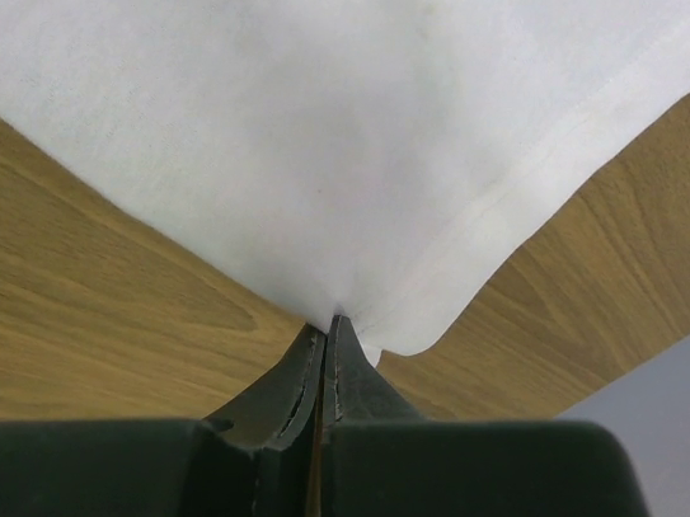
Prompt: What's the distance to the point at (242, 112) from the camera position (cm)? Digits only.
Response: 13.8

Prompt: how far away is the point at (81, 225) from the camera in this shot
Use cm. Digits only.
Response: 14.9

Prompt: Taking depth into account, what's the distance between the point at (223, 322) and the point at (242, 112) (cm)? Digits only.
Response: 8.3

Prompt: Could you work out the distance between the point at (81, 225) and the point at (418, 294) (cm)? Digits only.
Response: 11.8

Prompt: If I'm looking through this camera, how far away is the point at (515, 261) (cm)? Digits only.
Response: 20.2

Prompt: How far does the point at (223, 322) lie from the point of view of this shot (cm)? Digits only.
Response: 18.9

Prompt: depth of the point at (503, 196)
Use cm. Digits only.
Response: 17.4

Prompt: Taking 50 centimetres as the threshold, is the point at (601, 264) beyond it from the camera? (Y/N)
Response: N

